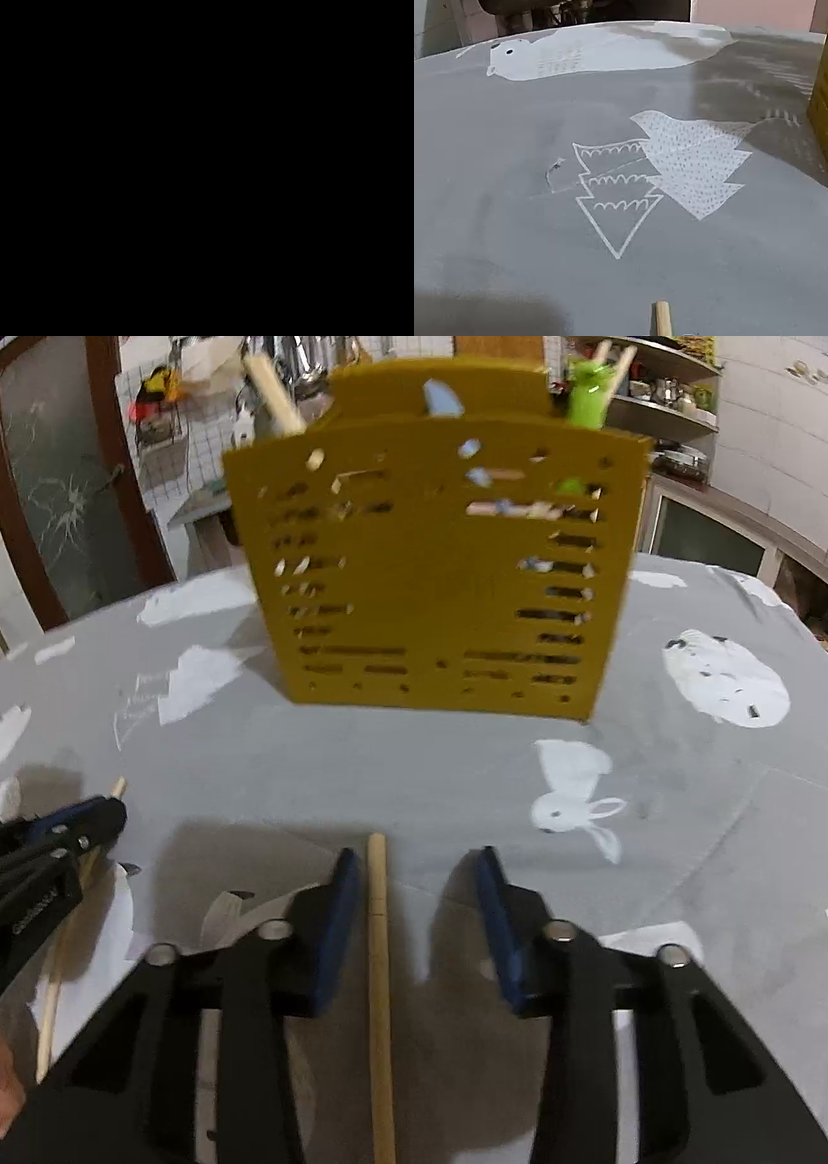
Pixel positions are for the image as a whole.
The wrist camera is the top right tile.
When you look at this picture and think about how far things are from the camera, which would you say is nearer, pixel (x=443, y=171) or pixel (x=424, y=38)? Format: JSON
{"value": "pixel (x=443, y=171)"}

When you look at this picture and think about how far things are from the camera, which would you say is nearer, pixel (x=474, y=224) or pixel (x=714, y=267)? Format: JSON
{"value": "pixel (x=714, y=267)"}

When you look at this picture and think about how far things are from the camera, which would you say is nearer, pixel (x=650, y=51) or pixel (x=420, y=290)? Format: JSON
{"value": "pixel (x=420, y=290)"}

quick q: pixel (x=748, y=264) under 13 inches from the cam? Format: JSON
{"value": true}

